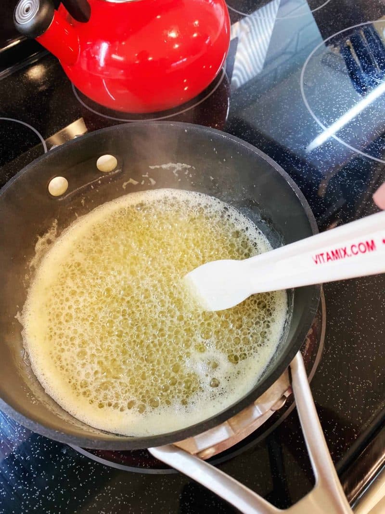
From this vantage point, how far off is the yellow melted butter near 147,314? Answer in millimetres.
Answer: ~451 mm
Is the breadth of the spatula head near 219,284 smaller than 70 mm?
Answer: yes
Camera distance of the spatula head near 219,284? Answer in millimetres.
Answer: ~419 mm
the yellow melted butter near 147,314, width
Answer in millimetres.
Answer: ~204 mm
